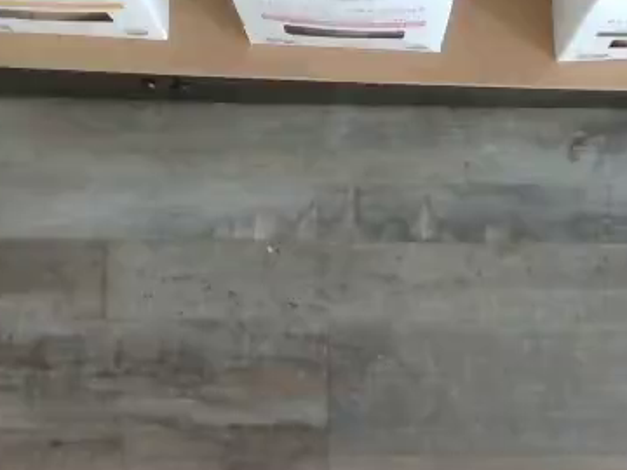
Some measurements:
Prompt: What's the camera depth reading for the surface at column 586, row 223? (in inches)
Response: Approximately 27.9 inches.

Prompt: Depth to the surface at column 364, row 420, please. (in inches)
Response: Approximately 27.5 inches.

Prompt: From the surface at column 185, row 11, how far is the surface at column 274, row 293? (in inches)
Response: Approximately 7.5 inches.

